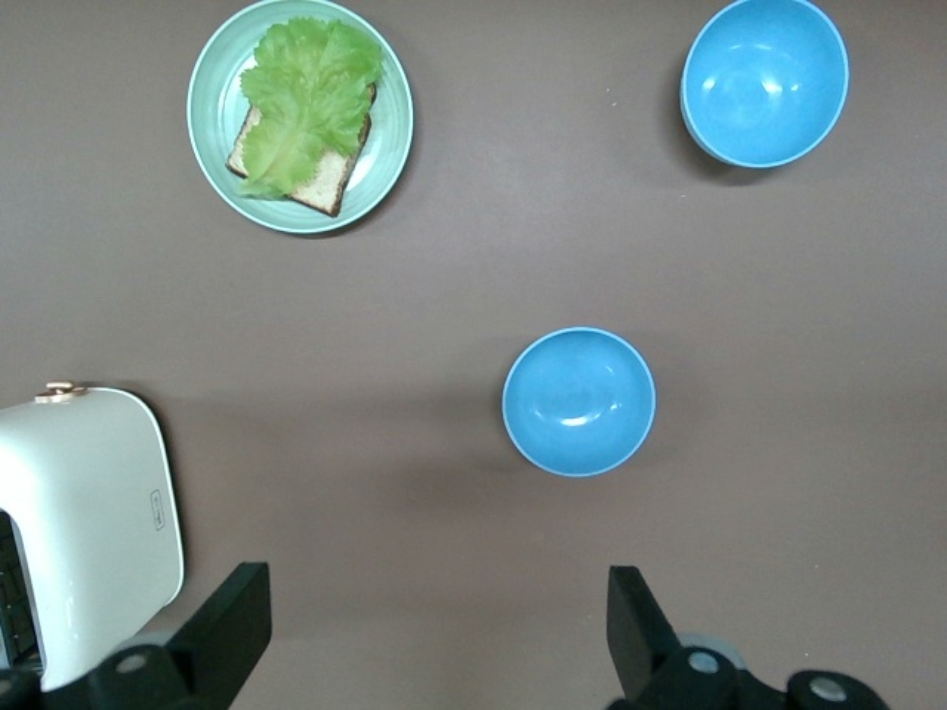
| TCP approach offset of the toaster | 27.0 cm |
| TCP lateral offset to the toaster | 29.1 cm left |
